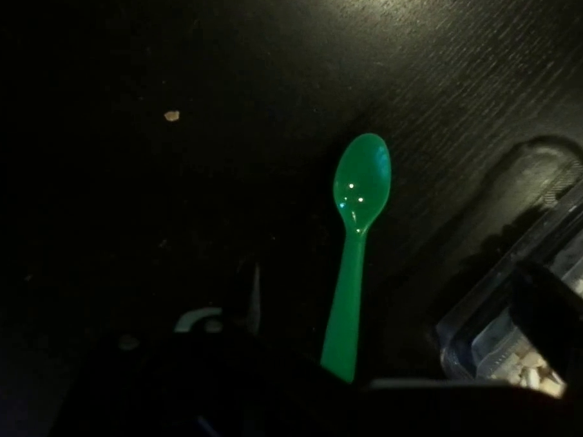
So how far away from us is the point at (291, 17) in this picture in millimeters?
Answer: Approximately 267 mm.
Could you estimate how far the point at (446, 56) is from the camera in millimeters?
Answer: 272 mm or so.
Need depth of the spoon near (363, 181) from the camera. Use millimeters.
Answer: 266 mm.
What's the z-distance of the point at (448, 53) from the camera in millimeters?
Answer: Looks like 271 mm.
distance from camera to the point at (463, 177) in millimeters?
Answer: Estimated at 282 mm.
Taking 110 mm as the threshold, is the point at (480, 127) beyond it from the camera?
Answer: yes
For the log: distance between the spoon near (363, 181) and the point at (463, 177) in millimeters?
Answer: The distance is about 64 mm.
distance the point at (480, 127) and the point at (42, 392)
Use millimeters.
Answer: approx 312 mm
